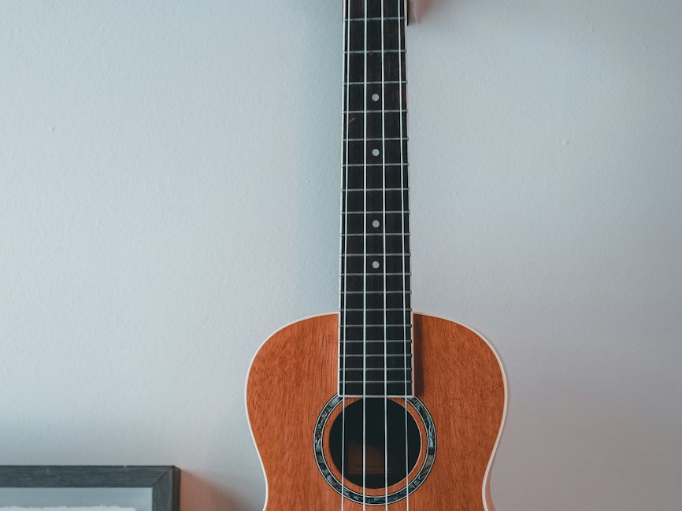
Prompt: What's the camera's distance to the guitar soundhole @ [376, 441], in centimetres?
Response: 71.5 cm.

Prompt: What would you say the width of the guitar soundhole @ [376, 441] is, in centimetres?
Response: 5.6 cm.

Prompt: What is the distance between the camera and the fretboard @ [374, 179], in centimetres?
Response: 72.0 cm.

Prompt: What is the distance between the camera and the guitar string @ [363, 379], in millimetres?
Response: 704 mm.

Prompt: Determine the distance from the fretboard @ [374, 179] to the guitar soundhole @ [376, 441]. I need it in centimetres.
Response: 15.6 cm.

